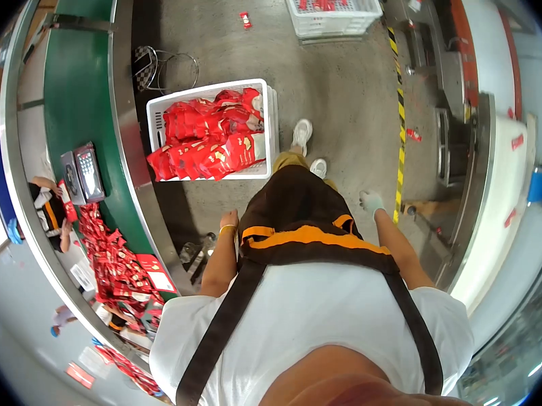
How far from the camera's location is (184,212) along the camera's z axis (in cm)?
147.7

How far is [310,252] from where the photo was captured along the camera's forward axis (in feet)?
0.854

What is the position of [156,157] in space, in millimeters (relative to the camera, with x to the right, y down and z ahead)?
(-595, -235, 949)

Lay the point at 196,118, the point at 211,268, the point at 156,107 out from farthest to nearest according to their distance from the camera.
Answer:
the point at 196,118, the point at 156,107, the point at 211,268

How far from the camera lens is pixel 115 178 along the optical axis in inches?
33.17

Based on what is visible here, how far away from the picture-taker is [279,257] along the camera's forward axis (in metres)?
0.256

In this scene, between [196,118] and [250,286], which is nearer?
[250,286]

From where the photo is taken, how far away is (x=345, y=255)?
0.839ft

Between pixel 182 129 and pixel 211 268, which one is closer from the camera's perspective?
pixel 211 268

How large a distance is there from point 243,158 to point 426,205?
1354 millimetres

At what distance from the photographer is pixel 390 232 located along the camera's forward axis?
459mm

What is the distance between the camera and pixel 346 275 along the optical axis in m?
0.229

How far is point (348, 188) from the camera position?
4.463ft

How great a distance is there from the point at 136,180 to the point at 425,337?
1.128 meters

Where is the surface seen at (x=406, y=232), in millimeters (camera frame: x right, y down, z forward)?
(1109, 243, 1431)

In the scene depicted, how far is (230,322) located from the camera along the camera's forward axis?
0.624 feet

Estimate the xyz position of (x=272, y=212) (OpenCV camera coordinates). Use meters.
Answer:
(0.003, 0.026, 0.549)

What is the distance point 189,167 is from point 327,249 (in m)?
0.876

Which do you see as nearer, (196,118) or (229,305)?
(229,305)

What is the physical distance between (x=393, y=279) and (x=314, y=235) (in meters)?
0.129

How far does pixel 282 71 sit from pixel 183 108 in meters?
0.627

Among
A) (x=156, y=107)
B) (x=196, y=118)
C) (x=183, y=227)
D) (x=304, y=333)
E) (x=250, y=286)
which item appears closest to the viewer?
(x=304, y=333)

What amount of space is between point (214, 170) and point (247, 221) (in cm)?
53.8
